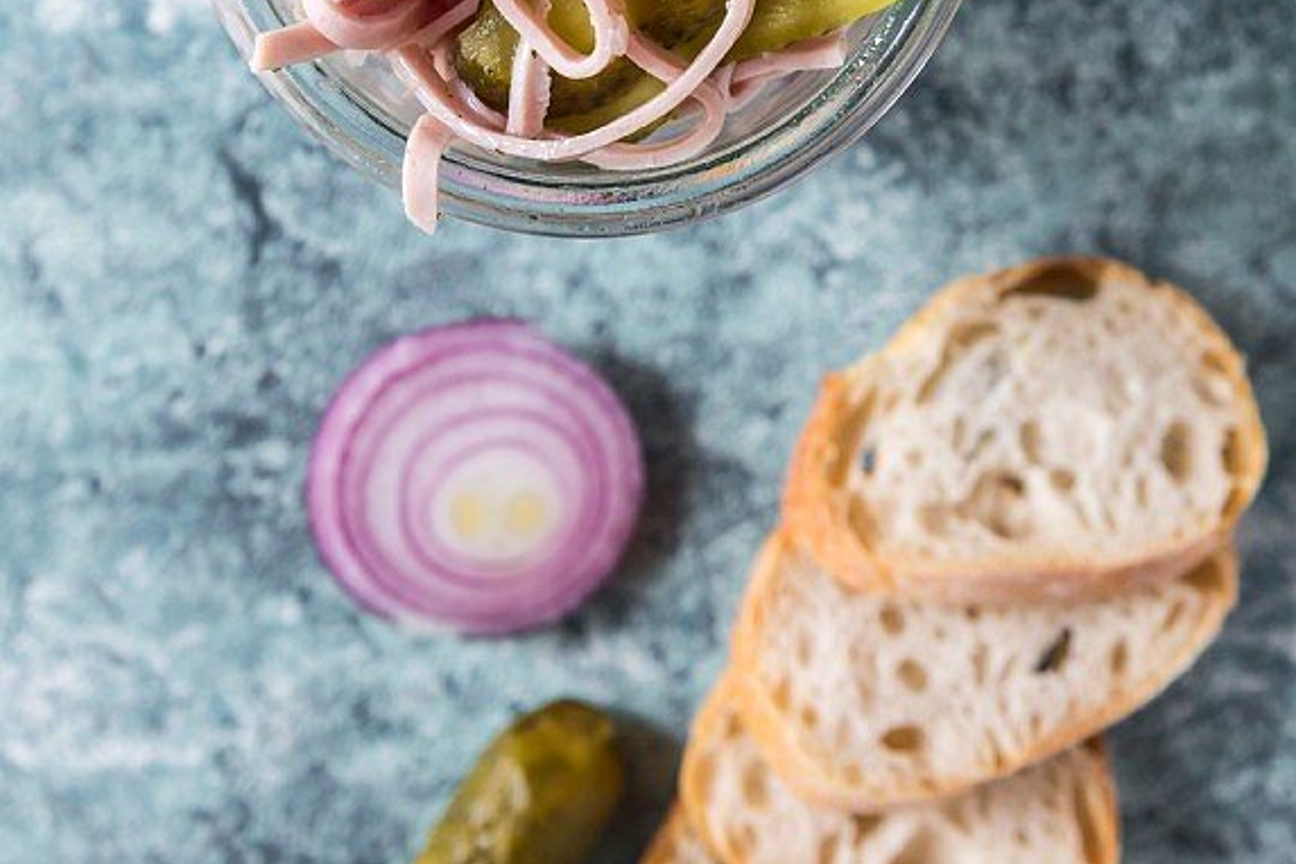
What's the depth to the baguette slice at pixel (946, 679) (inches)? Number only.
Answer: 17.5
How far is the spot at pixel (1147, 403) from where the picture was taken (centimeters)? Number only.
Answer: 43.9
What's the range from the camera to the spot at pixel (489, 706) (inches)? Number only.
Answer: 17.9
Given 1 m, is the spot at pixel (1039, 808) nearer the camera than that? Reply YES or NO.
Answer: YES.
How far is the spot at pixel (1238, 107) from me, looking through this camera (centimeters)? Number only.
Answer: 44.9
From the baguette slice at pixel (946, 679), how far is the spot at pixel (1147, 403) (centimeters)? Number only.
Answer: 4.7
